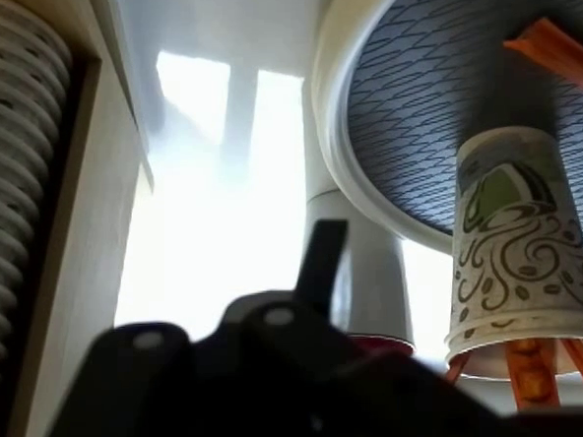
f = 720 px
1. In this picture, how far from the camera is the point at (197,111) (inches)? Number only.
16.6
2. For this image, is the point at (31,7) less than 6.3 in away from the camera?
No.
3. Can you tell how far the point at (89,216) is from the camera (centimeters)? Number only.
33.1
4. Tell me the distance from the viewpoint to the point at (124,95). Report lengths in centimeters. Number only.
38.9
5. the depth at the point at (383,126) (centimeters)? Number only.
38.6
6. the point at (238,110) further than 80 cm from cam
No.
